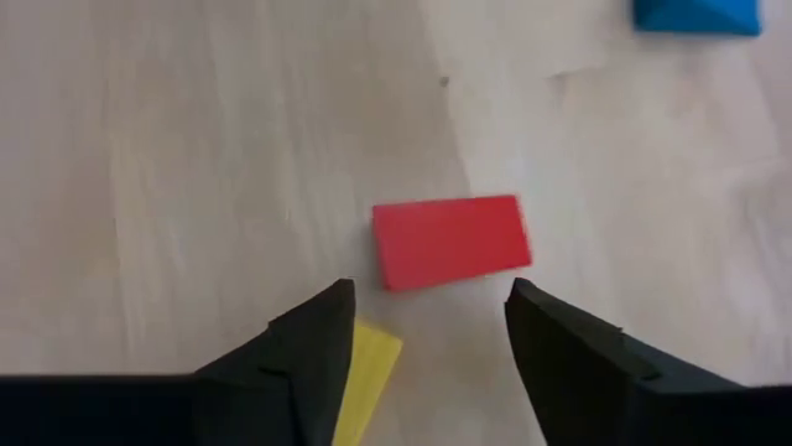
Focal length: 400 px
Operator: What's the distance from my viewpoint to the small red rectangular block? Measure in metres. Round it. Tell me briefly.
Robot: The camera is 0.14 metres from the small red rectangular block.
